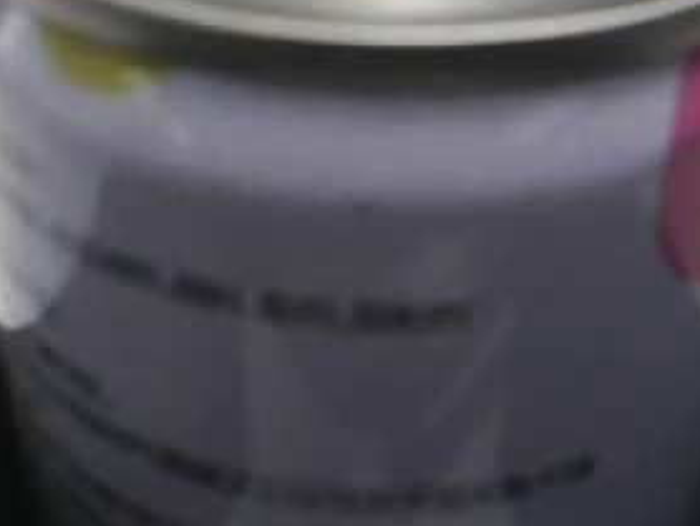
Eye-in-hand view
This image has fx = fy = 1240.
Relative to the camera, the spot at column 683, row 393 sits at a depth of 3.4 inches.
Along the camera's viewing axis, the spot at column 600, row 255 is 2.9 inches out.
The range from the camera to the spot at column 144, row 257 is 2.8 inches.
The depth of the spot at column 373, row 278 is 2.7 inches.
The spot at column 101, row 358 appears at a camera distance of 3.1 inches.
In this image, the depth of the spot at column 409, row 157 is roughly 2.6 inches.
